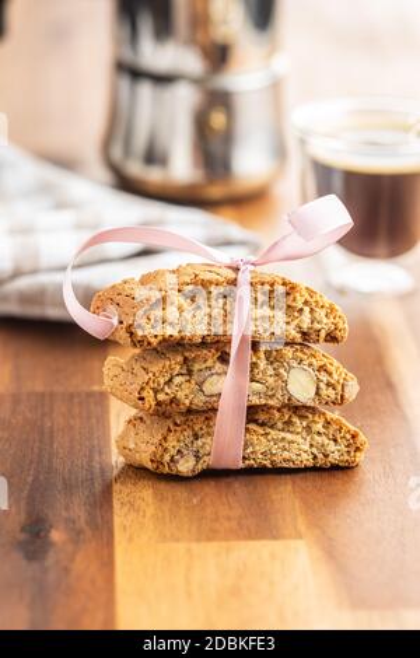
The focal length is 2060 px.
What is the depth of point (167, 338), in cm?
61.5
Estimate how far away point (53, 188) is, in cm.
82.9
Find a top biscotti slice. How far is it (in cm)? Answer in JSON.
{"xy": [214, 304], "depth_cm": 61.9}
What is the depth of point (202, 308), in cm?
61.7
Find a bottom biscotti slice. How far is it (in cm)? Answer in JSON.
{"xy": [261, 440], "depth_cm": 63.1}
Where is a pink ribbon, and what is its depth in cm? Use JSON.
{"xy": [290, 245], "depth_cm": 63.6}
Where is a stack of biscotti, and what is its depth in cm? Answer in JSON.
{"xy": [203, 366], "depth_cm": 62.2}
